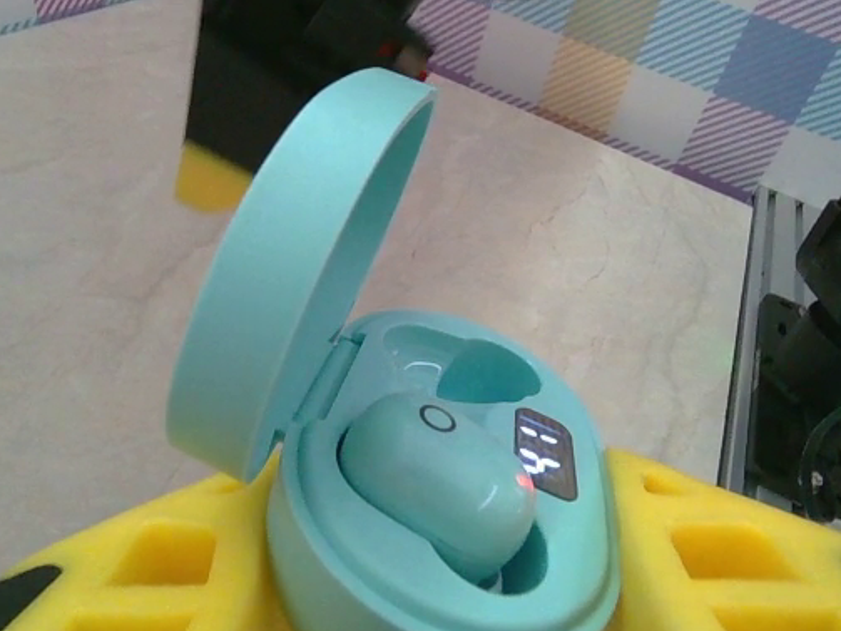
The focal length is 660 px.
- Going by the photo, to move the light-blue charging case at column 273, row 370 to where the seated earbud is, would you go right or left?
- right
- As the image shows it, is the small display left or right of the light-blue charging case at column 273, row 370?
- right
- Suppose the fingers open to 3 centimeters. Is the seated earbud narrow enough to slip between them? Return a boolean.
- true
